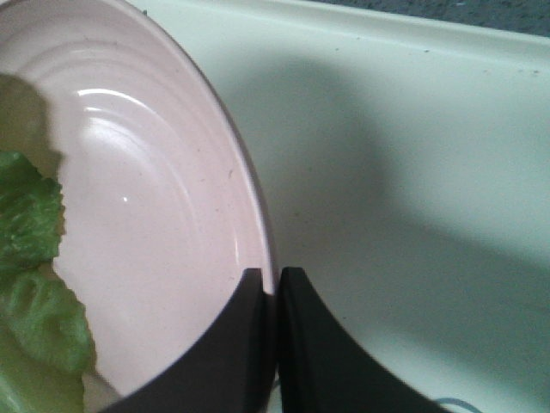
Operator: Between the point at (238, 171) and the point at (528, 181), how much farther out is the latter?
1. 0.058 meters 2. 0.124 meters
Robot: 1
Operator: camera to the point at (170, 303) longer than camera to the point at (395, 236)?
1. Yes 2. No
Robot: 2
Operator: does the point at (440, 269) sit closer to the lens than the point at (97, 27) does
1. Yes 2. No
Robot: 2
Operator: Give me the range from the camera to the point at (81, 346).
1. 0.364 meters 2. 0.175 meters 3. 0.121 meters 4. 0.252 meters
Robot: 2
Operator: If I drew a straight line from the point at (440, 269) to the point at (170, 303), how long would it be?
1. 0.054 meters 2. 0.570 meters 3. 0.261 meters 4. 0.119 meters
Robot: 4
